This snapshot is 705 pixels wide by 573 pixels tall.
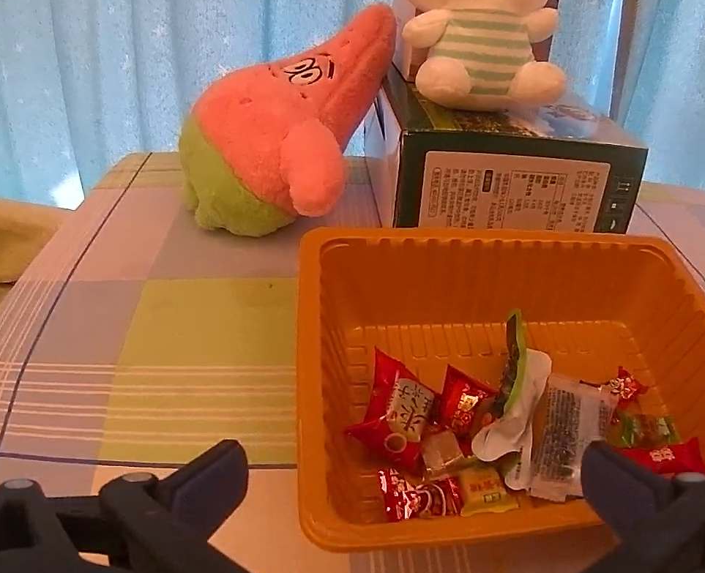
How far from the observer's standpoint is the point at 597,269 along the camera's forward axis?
36.6cm

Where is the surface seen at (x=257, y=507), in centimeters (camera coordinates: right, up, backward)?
(-5.3, -11.7, -27.3)

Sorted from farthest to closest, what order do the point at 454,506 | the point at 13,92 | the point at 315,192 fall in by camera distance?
the point at 13,92 > the point at 315,192 > the point at 454,506

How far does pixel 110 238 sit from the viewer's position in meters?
0.472

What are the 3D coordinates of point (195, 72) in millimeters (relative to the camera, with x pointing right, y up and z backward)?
(-238, 315, -746)

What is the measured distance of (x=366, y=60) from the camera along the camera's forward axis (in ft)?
1.509

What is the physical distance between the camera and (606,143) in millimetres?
382

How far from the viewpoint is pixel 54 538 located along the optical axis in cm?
6.9

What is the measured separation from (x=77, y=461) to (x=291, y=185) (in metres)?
0.250

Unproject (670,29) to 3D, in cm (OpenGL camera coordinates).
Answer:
(42.4, 36.5, -60.2)

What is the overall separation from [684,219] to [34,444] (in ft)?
2.205

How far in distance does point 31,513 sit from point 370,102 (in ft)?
1.522

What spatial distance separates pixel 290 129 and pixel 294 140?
0.042 feet

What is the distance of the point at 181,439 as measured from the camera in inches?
12.04

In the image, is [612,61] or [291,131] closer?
[291,131]

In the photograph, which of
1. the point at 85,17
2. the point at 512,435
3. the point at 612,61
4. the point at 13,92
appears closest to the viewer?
the point at 512,435

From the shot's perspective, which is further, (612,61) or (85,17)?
(85,17)

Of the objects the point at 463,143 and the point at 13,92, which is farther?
the point at 13,92

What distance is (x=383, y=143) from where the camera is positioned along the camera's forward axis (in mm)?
491

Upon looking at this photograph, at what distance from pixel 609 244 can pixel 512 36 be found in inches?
6.66

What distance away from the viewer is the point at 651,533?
0.067m

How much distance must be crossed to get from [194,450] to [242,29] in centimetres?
60.4

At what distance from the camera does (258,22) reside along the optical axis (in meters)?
0.699
